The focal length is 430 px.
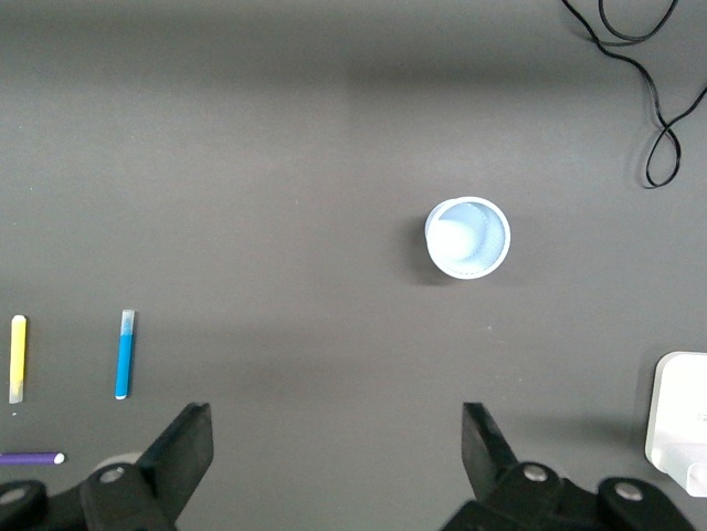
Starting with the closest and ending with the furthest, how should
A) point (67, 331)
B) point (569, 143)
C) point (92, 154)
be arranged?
point (569, 143) → point (92, 154) → point (67, 331)

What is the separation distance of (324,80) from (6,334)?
59.1 cm

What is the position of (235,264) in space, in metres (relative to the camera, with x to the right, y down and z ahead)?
(-0.167, -0.003, 0.591)

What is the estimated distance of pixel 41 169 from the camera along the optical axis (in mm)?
590

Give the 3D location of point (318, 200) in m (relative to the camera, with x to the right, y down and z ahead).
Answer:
(-0.050, -0.088, 0.571)

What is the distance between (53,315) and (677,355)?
870 millimetres

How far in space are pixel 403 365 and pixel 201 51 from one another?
499 millimetres

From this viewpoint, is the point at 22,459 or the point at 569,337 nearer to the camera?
the point at 569,337

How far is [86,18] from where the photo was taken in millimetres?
558

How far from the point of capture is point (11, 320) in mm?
623

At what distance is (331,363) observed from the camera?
0.601m

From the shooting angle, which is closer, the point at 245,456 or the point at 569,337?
the point at 569,337

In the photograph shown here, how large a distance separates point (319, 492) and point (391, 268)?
352 millimetres

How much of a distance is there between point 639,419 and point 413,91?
53.9 cm

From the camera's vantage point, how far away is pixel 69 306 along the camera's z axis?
0.615m

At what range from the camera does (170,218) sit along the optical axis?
23.14 inches

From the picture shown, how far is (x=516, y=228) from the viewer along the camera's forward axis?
0.559m

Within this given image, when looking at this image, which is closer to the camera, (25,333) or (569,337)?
(569,337)

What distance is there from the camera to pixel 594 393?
0.583 m

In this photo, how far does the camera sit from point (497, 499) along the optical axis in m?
0.096

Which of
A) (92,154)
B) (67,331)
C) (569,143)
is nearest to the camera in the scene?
(569,143)

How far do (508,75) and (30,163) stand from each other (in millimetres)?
655

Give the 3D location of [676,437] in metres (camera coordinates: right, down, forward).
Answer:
(0.421, 0.224, 0.557)
